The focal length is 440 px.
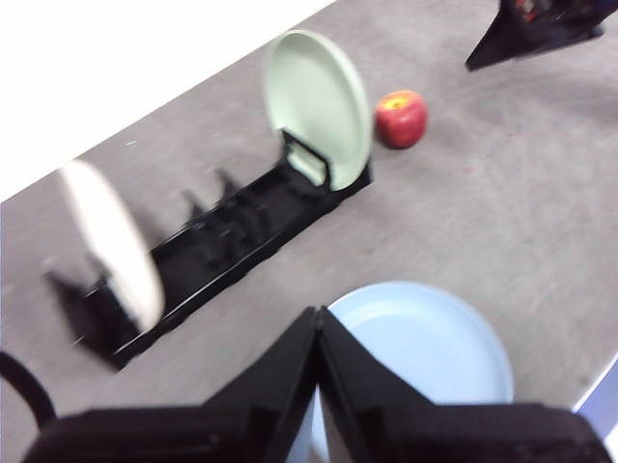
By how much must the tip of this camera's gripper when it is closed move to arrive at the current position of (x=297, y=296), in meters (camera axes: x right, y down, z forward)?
(-0.023, 0.047, 0.394)

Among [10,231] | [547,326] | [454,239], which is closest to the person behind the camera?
[547,326]

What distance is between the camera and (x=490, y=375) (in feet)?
1.358

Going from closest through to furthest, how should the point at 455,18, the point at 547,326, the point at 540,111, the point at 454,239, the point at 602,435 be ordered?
1. the point at 602,435
2. the point at 547,326
3. the point at 454,239
4. the point at 540,111
5. the point at 455,18

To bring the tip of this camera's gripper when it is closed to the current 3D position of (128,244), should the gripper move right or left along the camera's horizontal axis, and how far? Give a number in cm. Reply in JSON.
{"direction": "left", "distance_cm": 17.0}

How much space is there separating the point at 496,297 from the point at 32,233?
661mm

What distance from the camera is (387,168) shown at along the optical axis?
2.030 ft

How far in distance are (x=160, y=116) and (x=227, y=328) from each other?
18.74 inches

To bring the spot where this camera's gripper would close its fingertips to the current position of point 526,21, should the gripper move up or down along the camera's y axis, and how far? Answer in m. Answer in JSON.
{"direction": "up", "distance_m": 0.241}

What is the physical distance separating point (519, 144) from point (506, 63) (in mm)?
190

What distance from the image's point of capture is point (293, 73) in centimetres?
56.4

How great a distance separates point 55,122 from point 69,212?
16.4 cm

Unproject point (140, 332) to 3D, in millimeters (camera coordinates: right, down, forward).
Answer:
(-198, 113, 497)

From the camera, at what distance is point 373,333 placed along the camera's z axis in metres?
0.465

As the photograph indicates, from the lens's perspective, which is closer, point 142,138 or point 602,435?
point 602,435

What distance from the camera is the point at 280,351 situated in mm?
99

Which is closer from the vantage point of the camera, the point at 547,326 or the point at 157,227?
the point at 547,326

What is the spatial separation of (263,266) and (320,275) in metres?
0.076

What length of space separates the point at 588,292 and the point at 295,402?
46.6 centimetres

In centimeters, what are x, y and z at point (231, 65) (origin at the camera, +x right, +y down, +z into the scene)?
(-16.9, -33.3, 87.6)

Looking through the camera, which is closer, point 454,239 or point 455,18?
point 454,239

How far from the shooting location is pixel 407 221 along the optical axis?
1.820ft

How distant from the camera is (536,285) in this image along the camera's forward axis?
0.472 metres

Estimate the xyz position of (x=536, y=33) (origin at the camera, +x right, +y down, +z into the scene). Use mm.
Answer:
(221, -200, 443)

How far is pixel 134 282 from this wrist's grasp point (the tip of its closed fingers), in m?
0.332

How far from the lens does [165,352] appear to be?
1.654ft

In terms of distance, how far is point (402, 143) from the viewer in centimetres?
62.0
